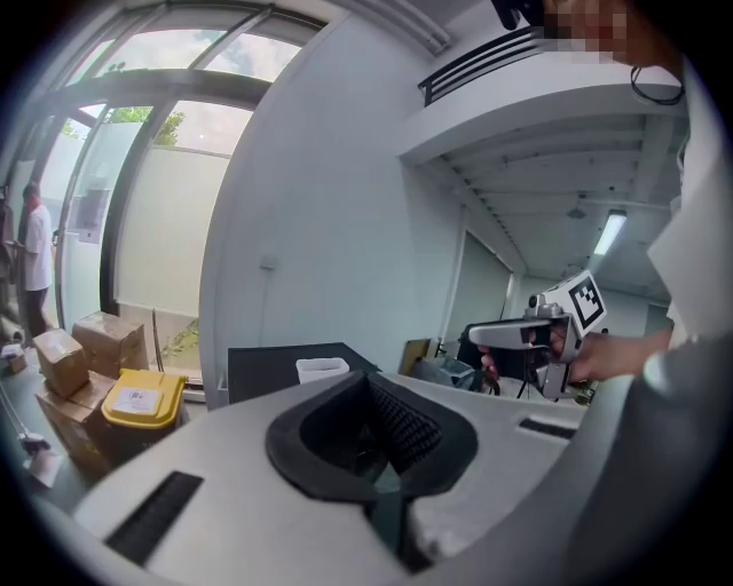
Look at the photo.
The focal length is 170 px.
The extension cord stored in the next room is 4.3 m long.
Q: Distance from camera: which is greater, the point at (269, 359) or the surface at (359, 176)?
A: the surface at (359, 176)
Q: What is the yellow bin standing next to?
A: Brown cardboard boxes
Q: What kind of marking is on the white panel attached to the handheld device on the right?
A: A black-and-white square marker pattern
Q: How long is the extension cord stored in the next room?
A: 4.3 m
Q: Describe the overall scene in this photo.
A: This is a wide, fisheye view of a bright room with white walls and tall windows on the left, where cardboard boxes sit beside a yellow bin. A person on the right, partly in view, is holding a gripper-like device, and a dark table with a white container on it stands ahead. Someone in a white top can be seen near the windows at the far left.
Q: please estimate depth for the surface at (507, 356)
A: 199 mm
